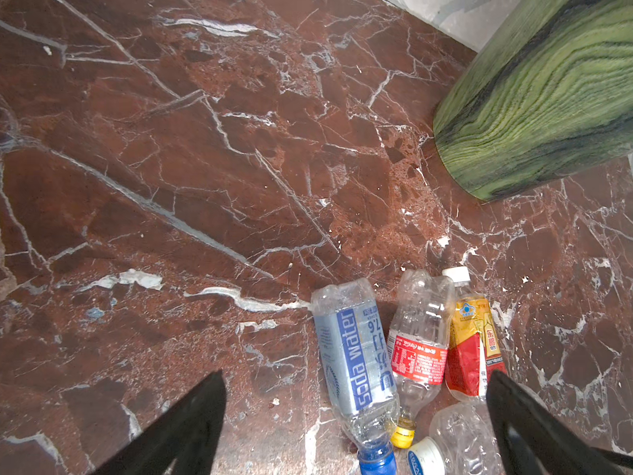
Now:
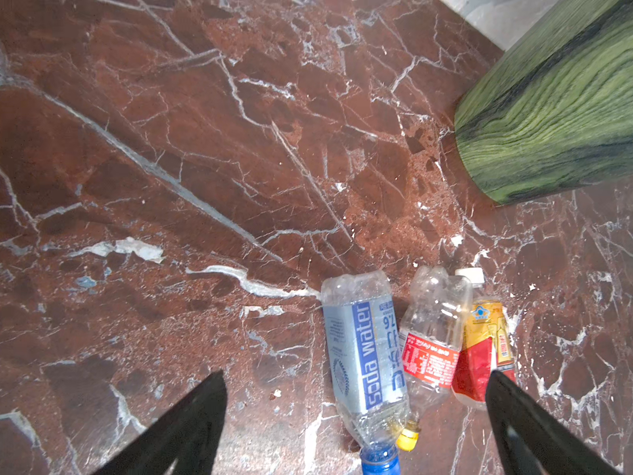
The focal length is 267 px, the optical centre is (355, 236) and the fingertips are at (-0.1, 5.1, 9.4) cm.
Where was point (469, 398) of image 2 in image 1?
[462, 393]
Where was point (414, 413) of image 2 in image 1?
[407, 411]
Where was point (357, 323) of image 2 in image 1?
[343, 329]
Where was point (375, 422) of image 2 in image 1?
[367, 422]
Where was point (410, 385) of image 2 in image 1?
[401, 385]
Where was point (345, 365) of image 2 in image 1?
[335, 370]
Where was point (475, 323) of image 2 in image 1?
[462, 320]
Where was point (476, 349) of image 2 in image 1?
[465, 345]
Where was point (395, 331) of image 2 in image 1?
[381, 334]
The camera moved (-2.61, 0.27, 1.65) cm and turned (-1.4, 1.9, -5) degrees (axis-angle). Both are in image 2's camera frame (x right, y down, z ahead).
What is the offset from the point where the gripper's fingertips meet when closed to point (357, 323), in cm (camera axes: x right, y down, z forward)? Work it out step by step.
Match in image 1: (343, 329)
Lens distortion: small
Without the rotation = (343, 329) rotated by (1.4, -1.9, 5) degrees = (327, 320)
Parallax in x = 327 - 357 = -30 px
Pixels from centre = 327 - 355 = -28 px
Depth = (focal length * move right - pixels from centre * move ahead) / parallax = (267 * (-2.61) - (-28) * 1.65) / (-30) = (-696.87 - (-46.2)) / (-30) = -650.67 / (-30) = 21.7 cm
Right of the camera ~ 0.2 cm
Down from the camera ~ 6.6 cm
Offset = (right, down, depth) - fingertips = (0.2, 6.6, 21.7) - (-0.1, 5.1, 9.4) = (0.3, 1.5, 12.3) cm
Would the fingertips close on that exact spot? no
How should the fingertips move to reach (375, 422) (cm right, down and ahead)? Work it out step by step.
Match in image 1: (367, 422)
Lens distortion: small
Without the rotation = (367, 422) rotated by (1.4, -1.9, 5) degrees = (342, 412)
Parallax in x = 342 - 375 = -33 px
Pixels from centre = 342 - 355 = -13 px
Depth = (focal length * move right - pixels from centre * move ahead) / parallax = (267 * (-2.61) - (-13) * 1.65) / (-33) = (-696.87 - (-21.45)) / (-33) = -675.42 / (-33) = 20.5 cm
Right of the camera ~ 1.6 cm
Down from the camera ~ 13.4 cm
Offset = (right, down, depth) - fingertips = (1.6, 13.4, 20.5) - (-0.1, 5.1, 9.4) = (1.7, 8.3, 11.1) cm
Would the fingertips close on that exact spot? no
